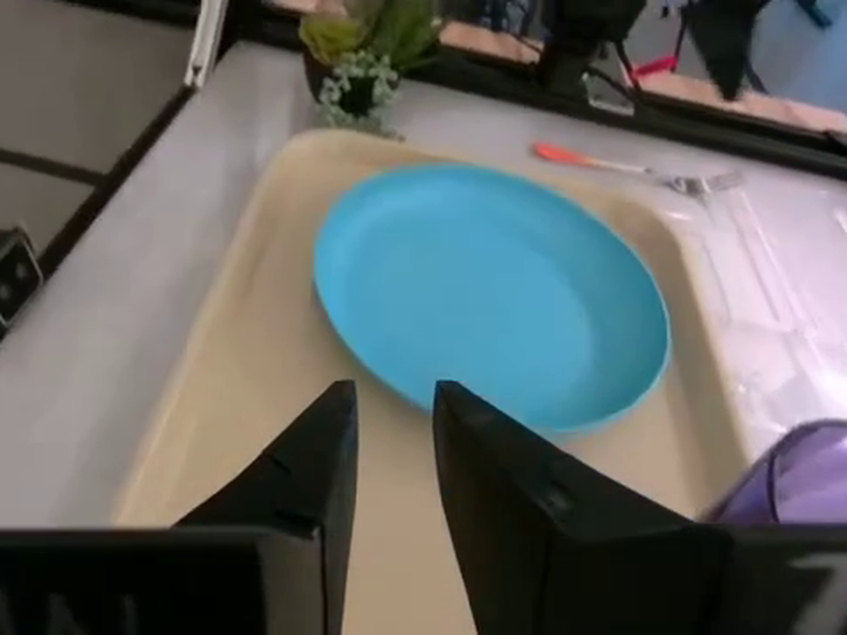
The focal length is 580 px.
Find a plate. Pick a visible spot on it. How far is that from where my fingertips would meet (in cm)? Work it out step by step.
Where the fingertips would meet: pixel (412, 416), depth ≈ 10.9 cm
Plate: pixel (500, 290), depth ≈ 43.7 cm
Ahead = object depth - fingertip depth = 43.7 - 10.9 = 32.8 cm
Right of the fingertips ≈ 9.9 cm
Down from the fingertips ≈ -4.0 cm
Distance = √(ahead² + right² + down²) = √(32.8² + 9.9² + (-4.0)²) = 34.5 cm
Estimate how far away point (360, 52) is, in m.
0.549
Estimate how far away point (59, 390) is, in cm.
34.8
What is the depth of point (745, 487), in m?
0.194
